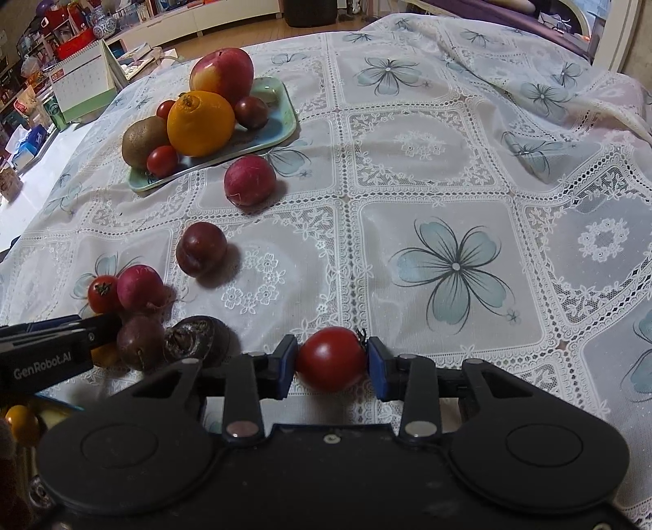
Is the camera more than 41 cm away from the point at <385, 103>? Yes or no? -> no
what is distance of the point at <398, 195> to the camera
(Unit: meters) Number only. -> 0.218
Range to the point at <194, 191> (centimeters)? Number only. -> 24.9
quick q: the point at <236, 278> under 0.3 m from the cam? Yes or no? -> yes
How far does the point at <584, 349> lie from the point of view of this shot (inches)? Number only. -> 5.0
